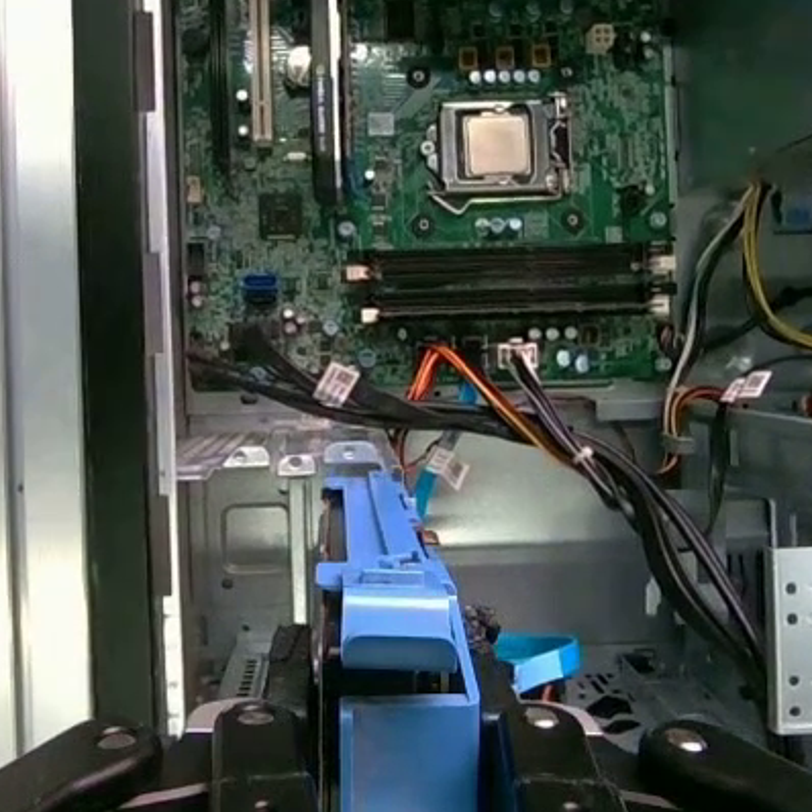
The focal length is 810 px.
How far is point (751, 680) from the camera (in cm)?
29.0
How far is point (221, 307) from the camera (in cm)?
40.3
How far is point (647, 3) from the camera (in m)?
0.41
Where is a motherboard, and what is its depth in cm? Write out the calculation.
Location: (427, 151)
Edges: (183, 136), (666, 124)
Apparent size = sqrt((666 - 183)^2 + (136 - 124)^2) = 483 px
Real size: about 24.4 cm
Depth = focal length * real size / apparent size = 810 * 24.4 / 483 = 40.9 cm
